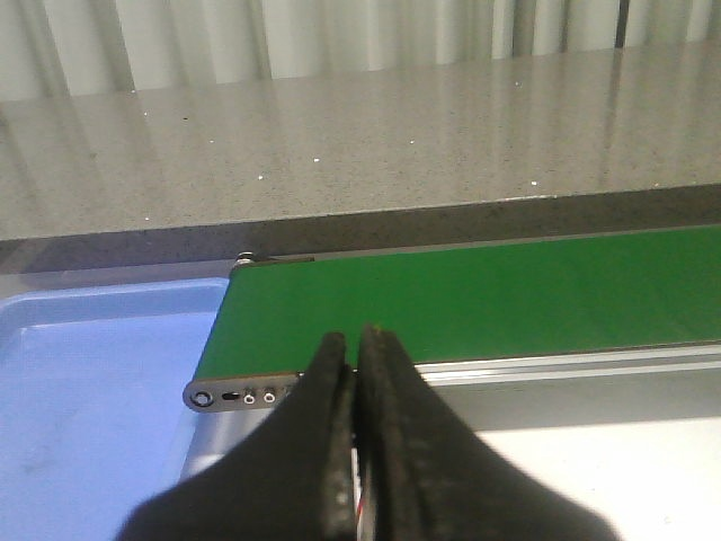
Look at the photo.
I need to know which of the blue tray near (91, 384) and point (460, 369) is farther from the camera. blue tray near (91, 384)
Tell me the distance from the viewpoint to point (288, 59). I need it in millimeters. 1090
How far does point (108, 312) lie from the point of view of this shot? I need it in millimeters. 579
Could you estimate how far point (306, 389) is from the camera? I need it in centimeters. 9.3
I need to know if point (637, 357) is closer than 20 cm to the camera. No.
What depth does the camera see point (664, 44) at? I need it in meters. 1.083
